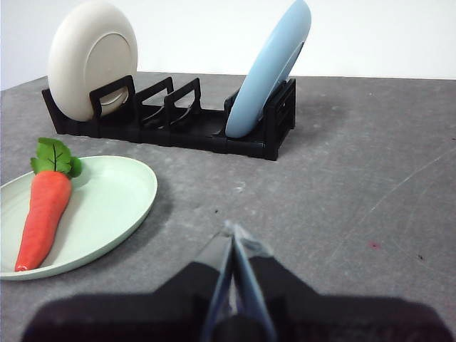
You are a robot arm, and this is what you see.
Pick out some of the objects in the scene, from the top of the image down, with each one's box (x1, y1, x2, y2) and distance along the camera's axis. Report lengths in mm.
- light blue plate: [225, 0, 311, 138], 347 mm
- cream white plate: [48, 0, 138, 121], 468 mm
- black dish rack: [42, 75, 296, 160], 525 mm
- orange toy carrot: [15, 138, 81, 271], 372 mm
- cream white plate: [0, 156, 157, 280], 379 mm

